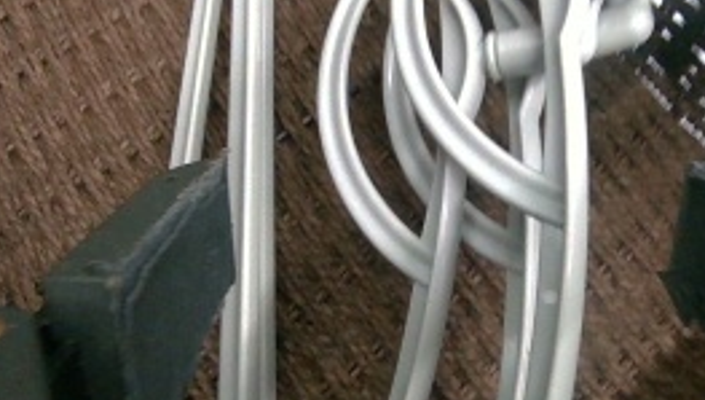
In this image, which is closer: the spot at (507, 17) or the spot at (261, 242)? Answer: the spot at (507, 17)
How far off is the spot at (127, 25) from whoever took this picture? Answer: roughly 9.1 inches
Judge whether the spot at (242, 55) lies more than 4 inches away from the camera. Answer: yep
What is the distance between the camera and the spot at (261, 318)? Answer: roughly 7.8 inches
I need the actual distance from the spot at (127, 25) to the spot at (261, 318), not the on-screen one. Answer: roughly 5.0 inches
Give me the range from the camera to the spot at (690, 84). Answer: roughly 8.1 inches
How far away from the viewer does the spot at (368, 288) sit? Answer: roughly 8.1 inches
